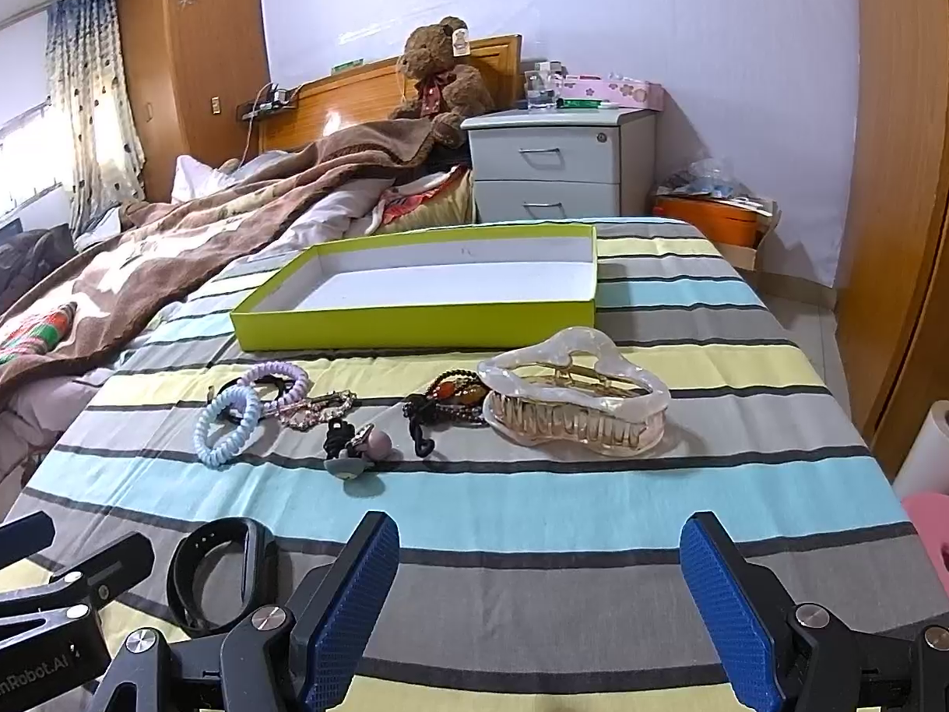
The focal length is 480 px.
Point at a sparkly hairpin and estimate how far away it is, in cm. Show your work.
Pixel: (610, 407)
Opposite edges: (479, 375), (669, 401)
Size in pixels = √((669 - 479)² + (401 - 375)²) = 192 px
Real size ≈ 8.8 cm
Depth = focal length × real size / size in pixels = 480 × 8.8 / 192 = 22.0 cm
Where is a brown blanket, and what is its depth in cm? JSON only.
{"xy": [135, 273], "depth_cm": 71.0}
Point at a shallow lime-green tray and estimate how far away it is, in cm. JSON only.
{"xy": [511, 283], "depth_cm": 38.2}
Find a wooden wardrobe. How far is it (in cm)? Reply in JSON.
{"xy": [209, 73], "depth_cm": 146.7}
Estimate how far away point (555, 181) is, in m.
1.076
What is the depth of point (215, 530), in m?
0.182
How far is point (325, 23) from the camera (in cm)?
148.7
